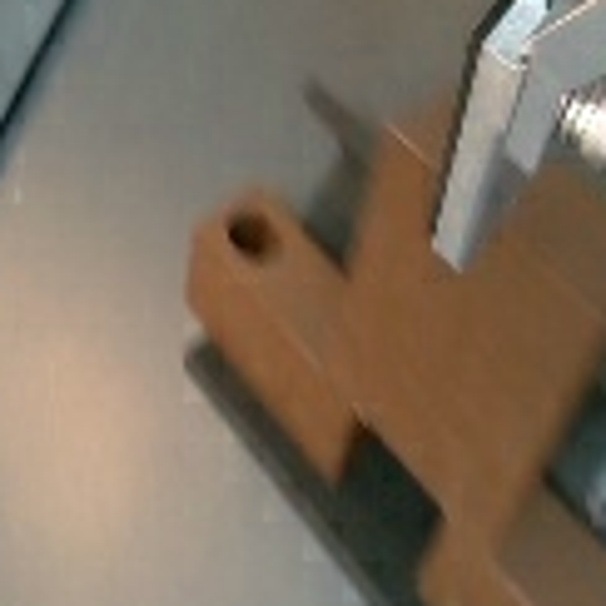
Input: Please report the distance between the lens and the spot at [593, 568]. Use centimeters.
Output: about 22.3 centimeters
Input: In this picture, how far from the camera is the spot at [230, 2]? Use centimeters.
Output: about 31.7 centimeters
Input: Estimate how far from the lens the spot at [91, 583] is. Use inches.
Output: about 12.6 inches
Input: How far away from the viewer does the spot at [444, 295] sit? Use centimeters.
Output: about 19.5 centimeters
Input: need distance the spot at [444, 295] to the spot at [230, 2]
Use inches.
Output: about 6.5 inches
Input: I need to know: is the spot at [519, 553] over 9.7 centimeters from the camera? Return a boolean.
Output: true
